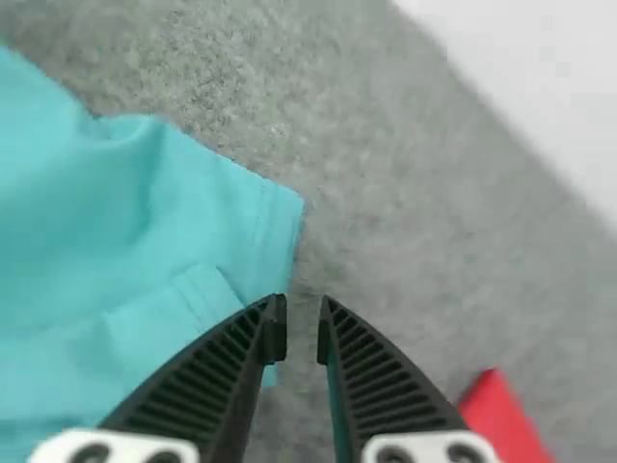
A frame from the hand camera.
camera-to-surface at (332, 57) distance	28.3 centimetres
the surface at (401, 444) to the surface at (150, 417) dist	4.6 centimetres
the surface at (338, 282) depth (from camera)	23.7 centimetres
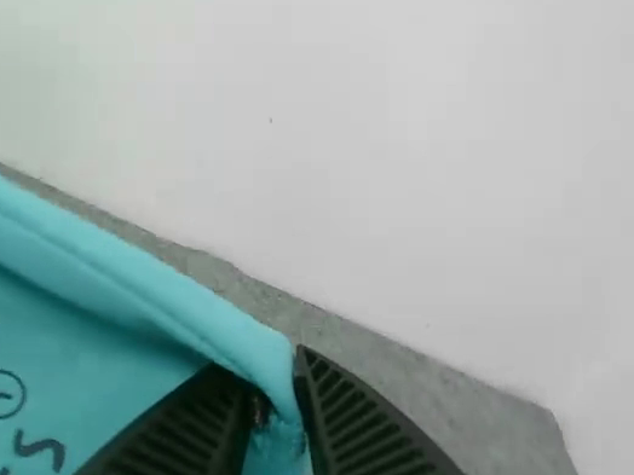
camera-to-surface at (390, 34) distance	37.6 centimetres
the surface at (557, 231) to the surface at (143, 429) dist	43.8 centimetres
the surface at (557, 231) depth (from camera)	46.2 centimetres
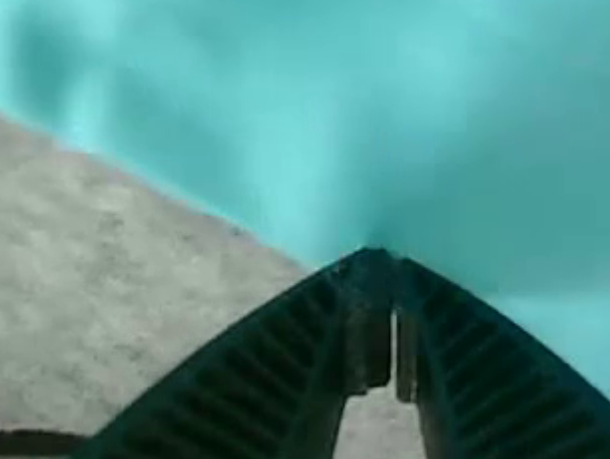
camera-to-surface at (443, 176) distance	12.8 centimetres
the surface at (304, 288) to the surface at (443, 176) dist	2.6 centimetres
the surface at (250, 70) depth (from camera)	12.5 centimetres
